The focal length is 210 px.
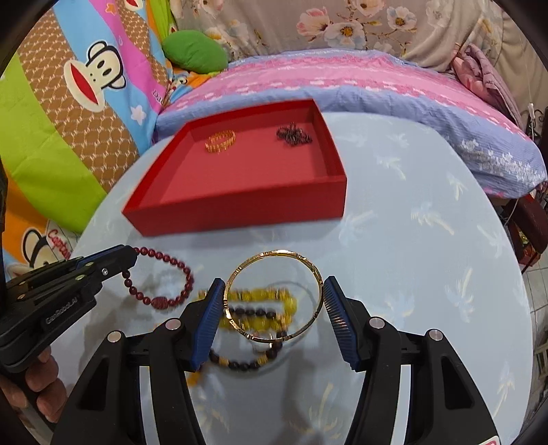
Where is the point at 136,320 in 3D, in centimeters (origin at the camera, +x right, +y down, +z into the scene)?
(-14.0, 9.2, 16.7)

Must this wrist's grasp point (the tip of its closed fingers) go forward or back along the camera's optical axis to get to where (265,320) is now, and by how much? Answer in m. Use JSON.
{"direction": "forward", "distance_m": 0.022}

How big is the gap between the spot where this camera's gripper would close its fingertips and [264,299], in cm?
4.1

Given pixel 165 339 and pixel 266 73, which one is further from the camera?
pixel 266 73

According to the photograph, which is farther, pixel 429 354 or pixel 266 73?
pixel 266 73

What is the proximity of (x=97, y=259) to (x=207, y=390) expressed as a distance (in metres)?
0.129

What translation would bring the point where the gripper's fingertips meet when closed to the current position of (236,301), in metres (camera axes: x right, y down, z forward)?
(-0.033, 0.022, 0.039)

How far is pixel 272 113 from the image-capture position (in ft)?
1.093

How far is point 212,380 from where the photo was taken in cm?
12.8

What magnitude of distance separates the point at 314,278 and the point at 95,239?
0.341m

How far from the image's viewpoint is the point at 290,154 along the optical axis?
28.6 cm

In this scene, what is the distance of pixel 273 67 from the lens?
63.8 centimetres

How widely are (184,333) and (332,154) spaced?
0.208 metres

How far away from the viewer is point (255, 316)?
0.153 meters

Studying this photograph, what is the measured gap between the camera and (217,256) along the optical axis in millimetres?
200

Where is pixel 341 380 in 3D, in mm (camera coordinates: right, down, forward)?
(47, 105, 116)

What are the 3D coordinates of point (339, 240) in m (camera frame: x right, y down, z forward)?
(0.059, 0.009, 0.187)

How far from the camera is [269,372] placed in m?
0.129

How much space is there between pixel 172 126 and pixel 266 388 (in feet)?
1.954

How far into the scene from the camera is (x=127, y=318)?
169mm

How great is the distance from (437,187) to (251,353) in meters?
0.272

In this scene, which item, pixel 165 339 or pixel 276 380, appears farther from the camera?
pixel 276 380

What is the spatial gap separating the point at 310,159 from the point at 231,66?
0.955m

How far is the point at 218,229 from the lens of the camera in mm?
216

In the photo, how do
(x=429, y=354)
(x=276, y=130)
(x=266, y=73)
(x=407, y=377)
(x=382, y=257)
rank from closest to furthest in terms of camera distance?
(x=429, y=354)
(x=407, y=377)
(x=382, y=257)
(x=276, y=130)
(x=266, y=73)

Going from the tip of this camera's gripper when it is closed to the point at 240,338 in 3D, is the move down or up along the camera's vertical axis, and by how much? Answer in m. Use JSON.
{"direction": "down", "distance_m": 0.048}

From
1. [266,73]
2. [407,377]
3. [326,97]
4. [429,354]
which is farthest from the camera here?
[266,73]
